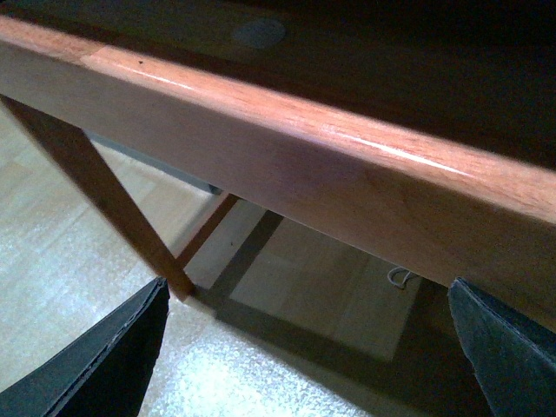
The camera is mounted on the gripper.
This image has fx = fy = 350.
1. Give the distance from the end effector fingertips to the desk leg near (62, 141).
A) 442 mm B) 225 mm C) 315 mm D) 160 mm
A)
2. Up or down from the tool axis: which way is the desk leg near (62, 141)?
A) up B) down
B)
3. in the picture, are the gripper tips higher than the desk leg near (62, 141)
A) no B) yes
A)
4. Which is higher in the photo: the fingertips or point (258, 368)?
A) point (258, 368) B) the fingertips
B)
